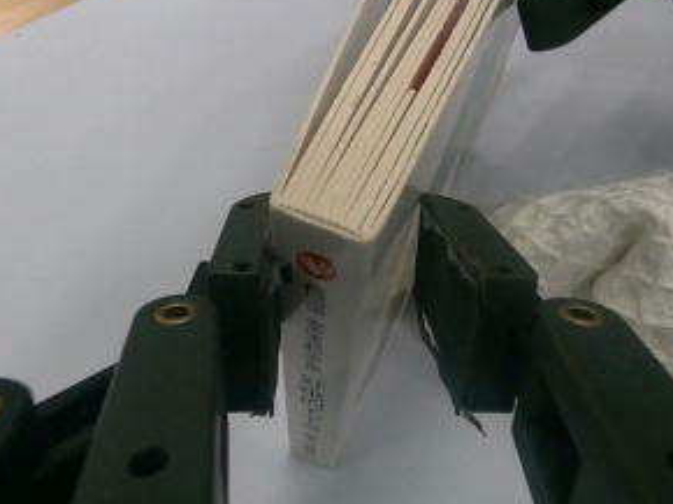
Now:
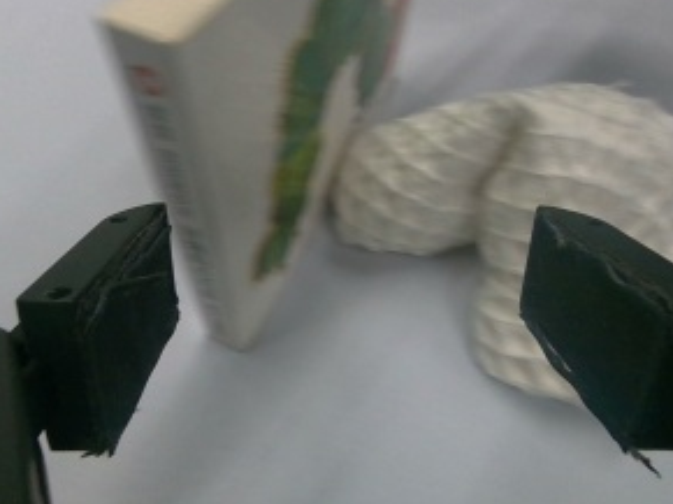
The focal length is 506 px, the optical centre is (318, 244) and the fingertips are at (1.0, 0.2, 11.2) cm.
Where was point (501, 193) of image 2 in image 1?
[620, 303]
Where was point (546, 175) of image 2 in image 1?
out of view
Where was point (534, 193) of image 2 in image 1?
[663, 308]
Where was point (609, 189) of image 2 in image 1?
out of view
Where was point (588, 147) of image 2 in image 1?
out of view
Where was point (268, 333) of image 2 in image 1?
[350, 451]
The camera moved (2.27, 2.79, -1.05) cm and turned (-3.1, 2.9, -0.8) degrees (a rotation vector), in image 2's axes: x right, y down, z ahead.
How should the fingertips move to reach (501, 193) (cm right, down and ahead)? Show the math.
In image 1: (620, 303)
Lens distortion: small
With the camera's turn undone = (620, 303) rotated by (3.1, -2.9, 0.8) degrees = (584, 278)
Parallax in y = 278 - 193 = 85 px
Pixels from centre = 278 - 244 = 34 px
Depth = (focal length * move down - pixels from centre * move ahead) / parallax = (506 * 2.79 - 34 * (-1.05)) / 85 = (1411.74 - (-35.7)) / 85 = 1447.44 / 85 = 17.0 cm
Right of the camera = (x - centre x) * depth / focal length = (501 - 318) * 17.0 / 506 = 6.1 cm
Down from the camera = (y - centre y) * depth / focal length = (193 - 244) * 17.0 / 506 = -1.7 cm
From the fingertips = (right, down, depth) - fingertips = (6.1, -1.7, 17.0) - (1.0, 0.2, 11.2) = (5.1, -1.9, 5.8) cm
If I closed now, would that point be between the fingertips? no
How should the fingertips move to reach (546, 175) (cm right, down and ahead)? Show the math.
In image 1: out of view, so can't triangulate
Estimated depth ≈ 15.9 cm
Right of the camera = (x - centre x) * depth / focal length = (546 - 318) * 15.9 / 506 = 7.2 cm
Down from the camera = (y - centre y) * depth / focal length = (175 - 244) * 15.9 / 506 = -2.2 cm
From the fingertips = (right, down, depth) - fingertips = (7.2, -2.2, 15.9) - (1.0, 0.2, 11.2) = (6.2, -2.4, 4.7) cm
If I closed now, would that point be between the fingertips? no
